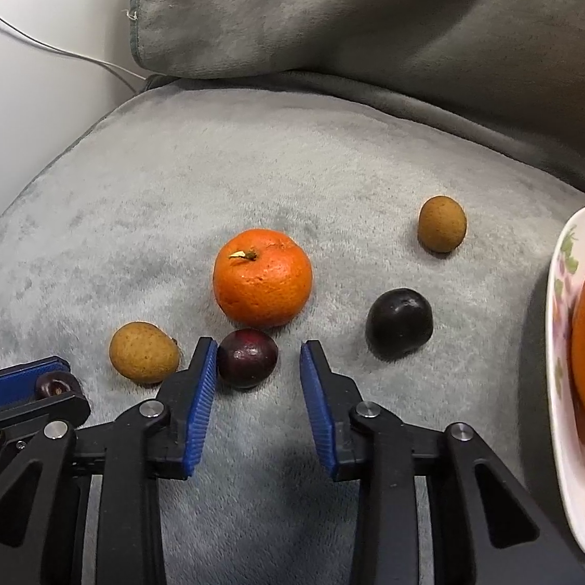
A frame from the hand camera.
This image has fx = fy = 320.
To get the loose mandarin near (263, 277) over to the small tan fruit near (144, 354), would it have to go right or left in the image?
left
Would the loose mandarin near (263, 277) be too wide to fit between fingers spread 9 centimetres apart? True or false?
false
